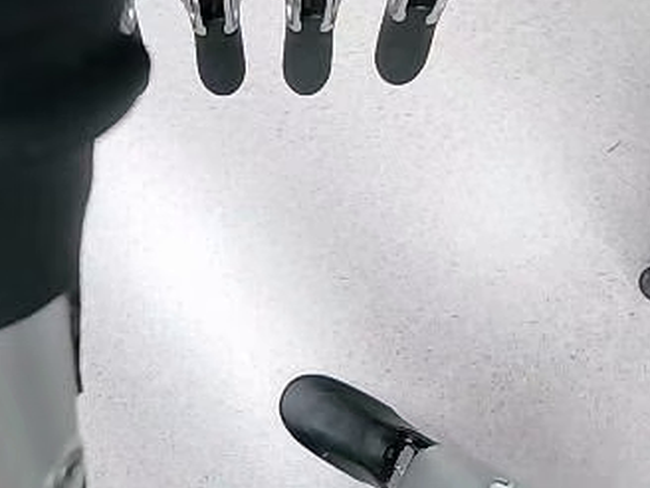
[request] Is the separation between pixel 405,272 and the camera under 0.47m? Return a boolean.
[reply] False
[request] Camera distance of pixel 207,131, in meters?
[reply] 0.67
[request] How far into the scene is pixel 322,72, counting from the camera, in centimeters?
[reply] 20
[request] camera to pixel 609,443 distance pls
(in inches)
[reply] 23
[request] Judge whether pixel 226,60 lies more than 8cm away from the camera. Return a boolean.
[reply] True
